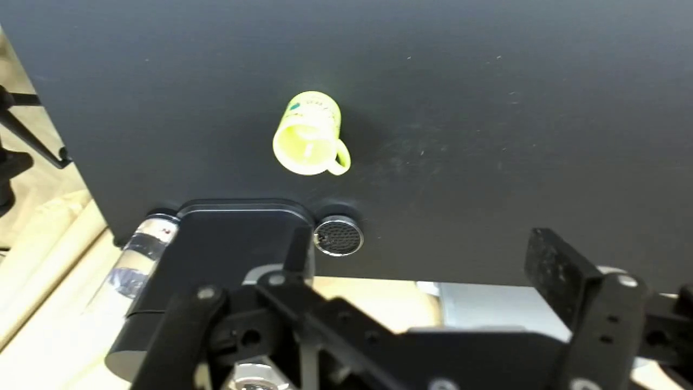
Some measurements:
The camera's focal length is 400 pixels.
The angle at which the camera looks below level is 50 degrees.
